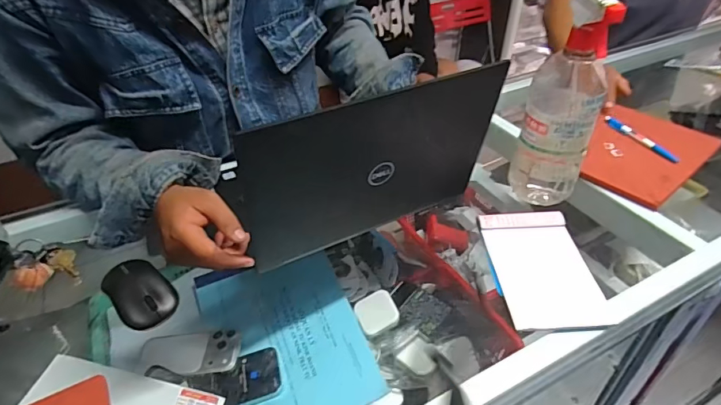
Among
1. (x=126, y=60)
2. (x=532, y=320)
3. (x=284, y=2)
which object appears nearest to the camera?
(x=532, y=320)

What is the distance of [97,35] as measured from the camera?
0.53 m

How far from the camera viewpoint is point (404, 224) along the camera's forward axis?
900 millimetres

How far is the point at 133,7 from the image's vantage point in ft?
1.74

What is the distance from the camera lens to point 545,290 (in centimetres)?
49.7

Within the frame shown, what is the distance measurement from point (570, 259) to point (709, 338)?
0.98m

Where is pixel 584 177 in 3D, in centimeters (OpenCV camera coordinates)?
(32.0, -3.6, 64.5)

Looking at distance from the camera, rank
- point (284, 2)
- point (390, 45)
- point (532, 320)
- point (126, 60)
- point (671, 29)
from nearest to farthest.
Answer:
point (532, 320) → point (126, 60) → point (284, 2) → point (671, 29) → point (390, 45)

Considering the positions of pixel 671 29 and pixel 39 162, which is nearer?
pixel 39 162

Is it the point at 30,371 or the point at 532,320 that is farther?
the point at 30,371

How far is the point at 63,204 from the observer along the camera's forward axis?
622mm

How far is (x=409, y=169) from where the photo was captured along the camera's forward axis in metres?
0.55

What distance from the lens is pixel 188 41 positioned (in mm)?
573

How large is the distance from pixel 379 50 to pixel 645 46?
71.8cm

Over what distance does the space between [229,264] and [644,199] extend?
53.9cm

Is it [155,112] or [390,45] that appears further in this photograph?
[390,45]

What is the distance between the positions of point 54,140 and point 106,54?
0.443 feet

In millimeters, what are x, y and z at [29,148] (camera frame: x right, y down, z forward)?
(-421, -69, 575)

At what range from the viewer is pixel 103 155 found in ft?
1.88

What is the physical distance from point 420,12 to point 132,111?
4.872 ft

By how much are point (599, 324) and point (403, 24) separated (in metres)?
1.56

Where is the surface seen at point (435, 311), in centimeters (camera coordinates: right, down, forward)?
(11.3, 16.5, 68.2)

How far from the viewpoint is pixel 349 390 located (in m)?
0.58
